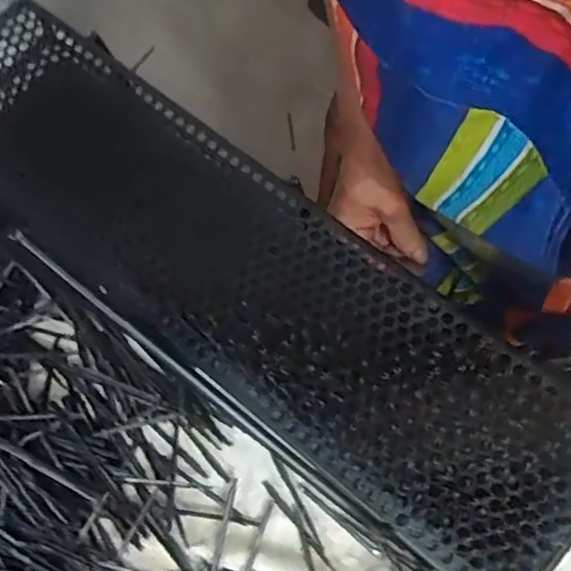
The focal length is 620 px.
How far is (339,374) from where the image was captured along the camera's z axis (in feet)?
1.322

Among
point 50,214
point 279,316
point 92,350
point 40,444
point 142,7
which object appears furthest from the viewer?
point 142,7

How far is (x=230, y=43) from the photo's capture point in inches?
57.72

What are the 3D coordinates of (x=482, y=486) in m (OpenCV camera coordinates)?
(0.124, 0.125, 0.360)

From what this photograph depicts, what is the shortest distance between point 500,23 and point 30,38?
458mm

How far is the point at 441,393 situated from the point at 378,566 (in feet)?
0.476

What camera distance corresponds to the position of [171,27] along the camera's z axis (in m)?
1.436

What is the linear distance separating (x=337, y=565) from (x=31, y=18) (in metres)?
0.512

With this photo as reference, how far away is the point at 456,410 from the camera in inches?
14.93

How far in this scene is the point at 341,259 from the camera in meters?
0.442

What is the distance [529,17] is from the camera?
24.4 cm

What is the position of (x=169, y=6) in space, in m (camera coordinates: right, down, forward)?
(-0.230, -0.572, 1.453)

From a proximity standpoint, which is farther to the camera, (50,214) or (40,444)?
(50,214)

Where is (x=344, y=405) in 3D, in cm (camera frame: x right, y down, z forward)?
(3.9, 7.9, 39.5)

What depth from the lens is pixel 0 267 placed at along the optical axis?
548 millimetres

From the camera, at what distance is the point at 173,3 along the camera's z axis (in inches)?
57.62

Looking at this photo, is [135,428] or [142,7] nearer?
[135,428]

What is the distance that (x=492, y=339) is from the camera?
397mm

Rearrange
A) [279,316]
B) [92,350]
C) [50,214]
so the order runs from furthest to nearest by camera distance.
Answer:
[50,214] > [92,350] > [279,316]

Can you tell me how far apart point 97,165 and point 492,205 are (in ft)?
1.344

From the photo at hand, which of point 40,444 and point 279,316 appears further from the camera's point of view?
point 40,444

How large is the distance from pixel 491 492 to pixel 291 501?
0.164 metres

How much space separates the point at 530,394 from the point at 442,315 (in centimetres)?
7.9
